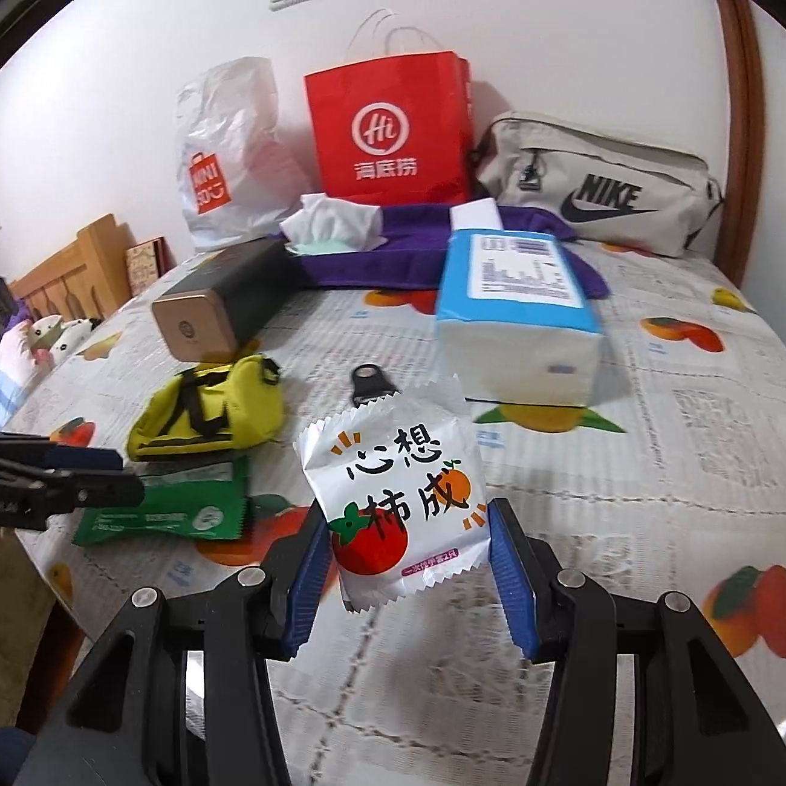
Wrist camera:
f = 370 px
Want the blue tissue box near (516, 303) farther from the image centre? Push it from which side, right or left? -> left
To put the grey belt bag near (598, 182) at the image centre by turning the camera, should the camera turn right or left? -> right
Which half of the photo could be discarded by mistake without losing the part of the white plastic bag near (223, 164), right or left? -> right
